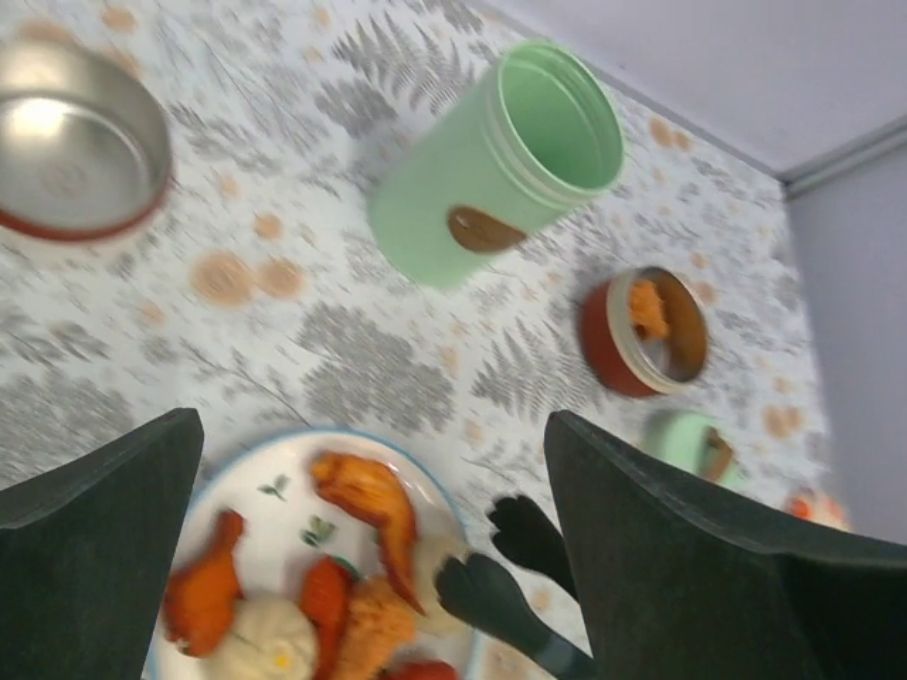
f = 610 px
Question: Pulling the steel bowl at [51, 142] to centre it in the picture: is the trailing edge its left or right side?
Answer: left

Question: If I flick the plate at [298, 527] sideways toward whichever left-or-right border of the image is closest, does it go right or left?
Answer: left

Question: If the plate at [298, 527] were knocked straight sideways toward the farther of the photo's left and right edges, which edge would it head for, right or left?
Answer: right

